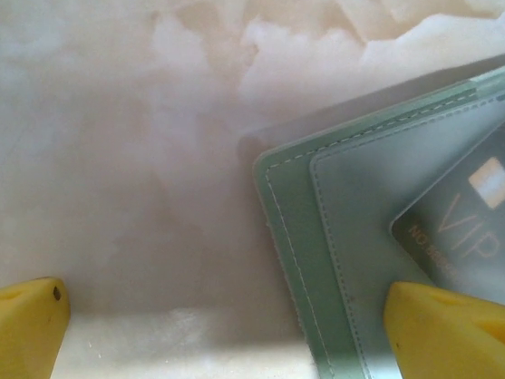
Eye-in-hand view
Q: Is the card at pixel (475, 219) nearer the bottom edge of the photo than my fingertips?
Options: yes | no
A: no
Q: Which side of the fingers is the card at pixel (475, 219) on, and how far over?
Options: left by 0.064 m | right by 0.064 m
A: right by 0.064 m
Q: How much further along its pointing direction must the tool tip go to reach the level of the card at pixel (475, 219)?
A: 0.007 m.
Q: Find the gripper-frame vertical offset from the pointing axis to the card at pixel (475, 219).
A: Up by 0.020 m.
